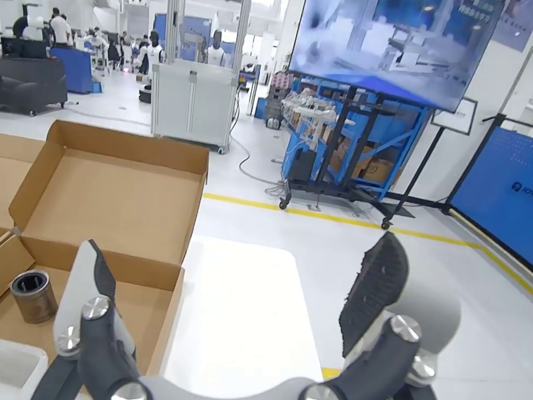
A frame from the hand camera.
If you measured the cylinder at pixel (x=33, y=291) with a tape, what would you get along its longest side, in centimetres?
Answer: 9 centimetres
